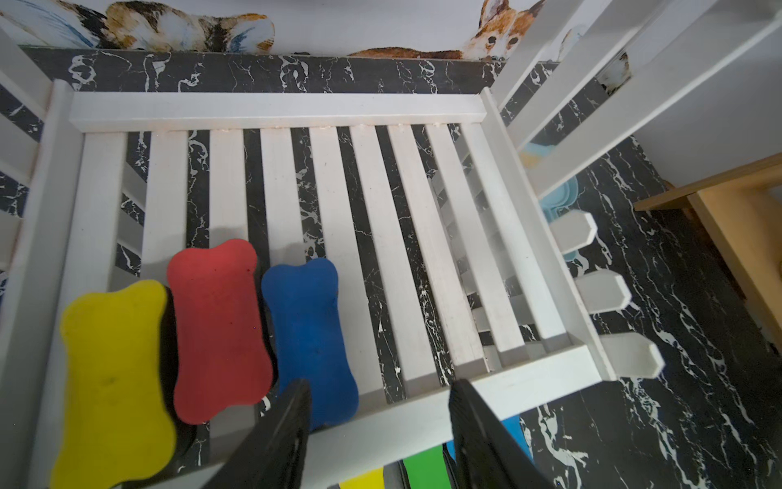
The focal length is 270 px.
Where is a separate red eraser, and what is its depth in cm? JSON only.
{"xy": [226, 372], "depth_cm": 11.2}
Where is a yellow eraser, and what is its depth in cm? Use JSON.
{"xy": [120, 433], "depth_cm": 10.0}
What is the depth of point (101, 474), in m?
0.095
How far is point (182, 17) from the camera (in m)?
0.344
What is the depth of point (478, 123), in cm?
22.6
